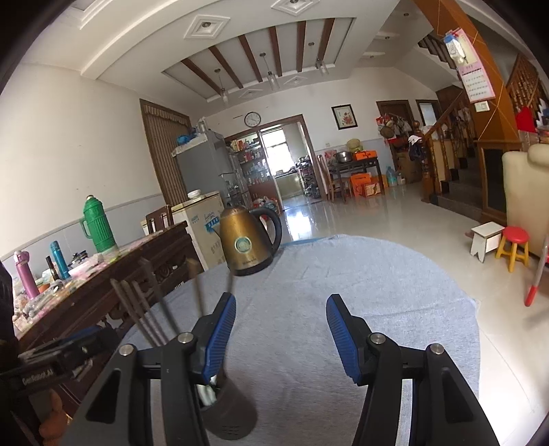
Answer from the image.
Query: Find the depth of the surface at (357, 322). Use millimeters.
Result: 89 millimeters
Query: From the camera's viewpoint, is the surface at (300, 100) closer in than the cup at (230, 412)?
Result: no
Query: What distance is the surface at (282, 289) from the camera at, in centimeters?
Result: 51.9 centimeters
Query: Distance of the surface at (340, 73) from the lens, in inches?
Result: 128.6 inches
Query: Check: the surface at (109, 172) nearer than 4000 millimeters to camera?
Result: yes
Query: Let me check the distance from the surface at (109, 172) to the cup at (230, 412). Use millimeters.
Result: 2210 millimeters
